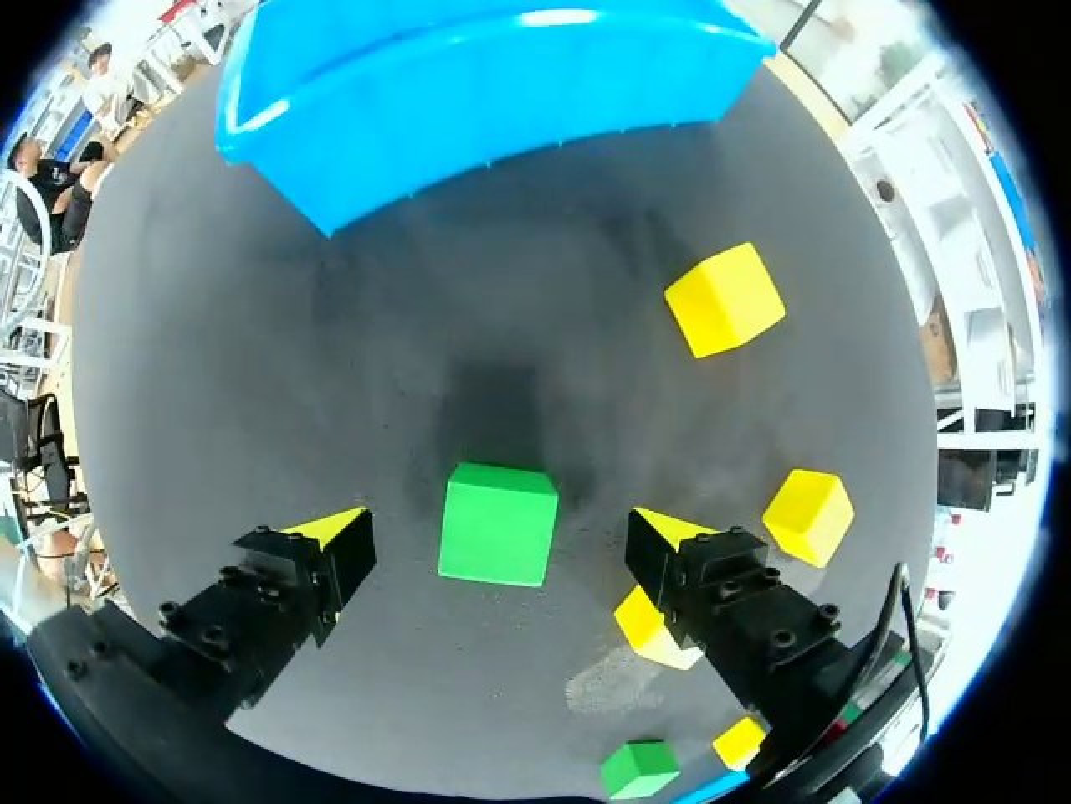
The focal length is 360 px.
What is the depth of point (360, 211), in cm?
11.6
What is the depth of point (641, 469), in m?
0.12
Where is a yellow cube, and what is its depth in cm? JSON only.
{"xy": [727, 302], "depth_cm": 9.4}
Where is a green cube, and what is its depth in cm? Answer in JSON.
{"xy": [499, 510], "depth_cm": 8.4}
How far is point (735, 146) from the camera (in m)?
0.12
